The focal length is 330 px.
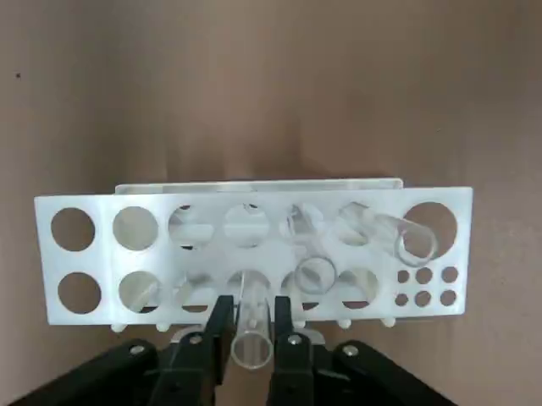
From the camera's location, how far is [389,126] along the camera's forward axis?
25.3 cm

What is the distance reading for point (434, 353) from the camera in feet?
0.919

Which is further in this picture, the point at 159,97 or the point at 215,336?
the point at 159,97

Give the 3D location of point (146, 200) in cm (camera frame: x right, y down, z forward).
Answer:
(-6.3, -0.4, 16.3)

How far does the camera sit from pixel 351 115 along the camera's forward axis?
0.825 ft

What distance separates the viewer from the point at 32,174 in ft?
0.842

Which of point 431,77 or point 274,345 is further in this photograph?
point 431,77

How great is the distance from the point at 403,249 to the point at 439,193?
0.035 meters

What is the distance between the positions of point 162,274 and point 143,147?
0.125 metres

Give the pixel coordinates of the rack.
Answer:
[85,245]

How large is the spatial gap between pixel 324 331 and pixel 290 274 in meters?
0.133

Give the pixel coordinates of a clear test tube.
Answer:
[252, 348]

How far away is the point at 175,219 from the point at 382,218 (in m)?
0.107

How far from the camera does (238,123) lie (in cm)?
25.2

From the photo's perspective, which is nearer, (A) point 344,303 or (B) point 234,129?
(A) point 344,303

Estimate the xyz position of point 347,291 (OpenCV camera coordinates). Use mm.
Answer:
(40, 45, 176)

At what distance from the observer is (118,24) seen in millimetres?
242

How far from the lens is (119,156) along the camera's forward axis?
0.255 meters

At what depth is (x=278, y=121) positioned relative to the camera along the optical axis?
0.252 meters
